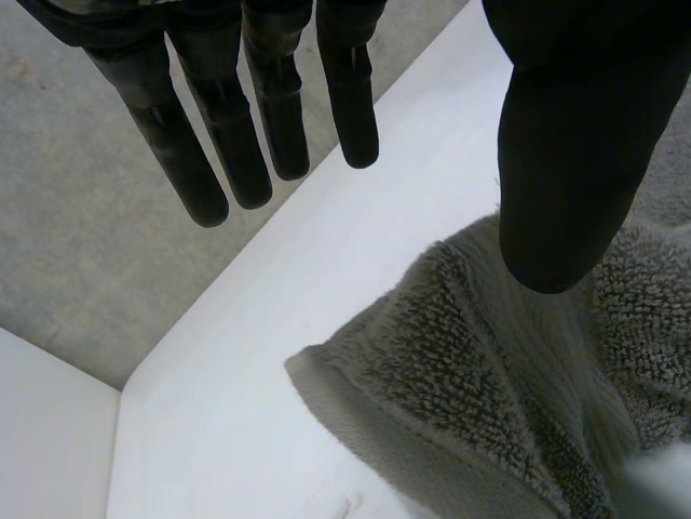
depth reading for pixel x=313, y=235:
57.7cm
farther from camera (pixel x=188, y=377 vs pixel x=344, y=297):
Pixel x=188, y=377
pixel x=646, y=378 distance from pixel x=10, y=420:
64.5cm
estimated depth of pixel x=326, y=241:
53.4cm
